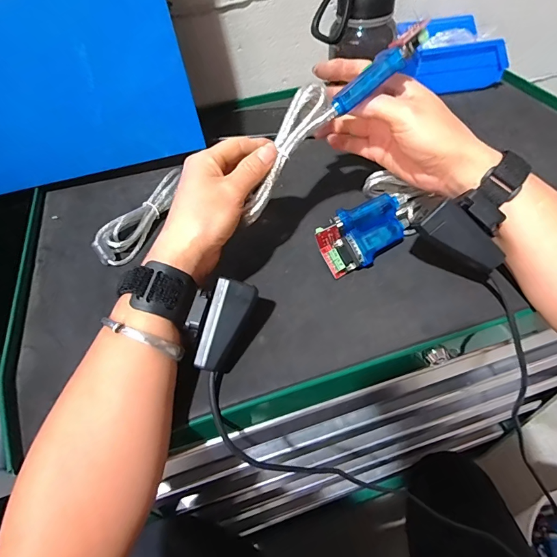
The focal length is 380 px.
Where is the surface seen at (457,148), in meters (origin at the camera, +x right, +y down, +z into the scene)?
(0.139, -0.102, 0.294)

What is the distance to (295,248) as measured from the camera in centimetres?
38.8

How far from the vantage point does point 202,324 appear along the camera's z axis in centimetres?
27.3

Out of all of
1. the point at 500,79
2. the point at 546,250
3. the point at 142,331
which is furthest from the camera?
the point at 500,79

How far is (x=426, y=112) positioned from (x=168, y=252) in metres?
0.221

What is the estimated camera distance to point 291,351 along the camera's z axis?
0.309 m

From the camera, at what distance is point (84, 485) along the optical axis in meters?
0.203

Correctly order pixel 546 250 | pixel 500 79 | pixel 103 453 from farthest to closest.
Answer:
1. pixel 500 79
2. pixel 546 250
3. pixel 103 453

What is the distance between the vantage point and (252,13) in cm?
51.6

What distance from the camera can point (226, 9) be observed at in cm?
50.4

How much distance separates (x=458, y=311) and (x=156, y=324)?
245mm

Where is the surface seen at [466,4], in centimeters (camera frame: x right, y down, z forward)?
(30.3, -44.3, 60.8)

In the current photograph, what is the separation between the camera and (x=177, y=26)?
19.90 inches

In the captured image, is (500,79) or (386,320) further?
(500,79)

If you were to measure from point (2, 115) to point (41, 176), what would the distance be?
2.97 inches

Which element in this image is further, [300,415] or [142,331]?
[300,415]

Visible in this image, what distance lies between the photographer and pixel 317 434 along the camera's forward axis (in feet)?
1.376

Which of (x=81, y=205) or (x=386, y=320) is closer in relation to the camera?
(x=386, y=320)

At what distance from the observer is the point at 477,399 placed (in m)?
0.537

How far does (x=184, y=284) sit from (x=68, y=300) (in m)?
0.168

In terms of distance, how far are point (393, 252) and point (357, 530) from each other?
513 millimetres

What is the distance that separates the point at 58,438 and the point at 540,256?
0.352 metres

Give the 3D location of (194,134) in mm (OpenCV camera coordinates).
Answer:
(-107, -183, 477)
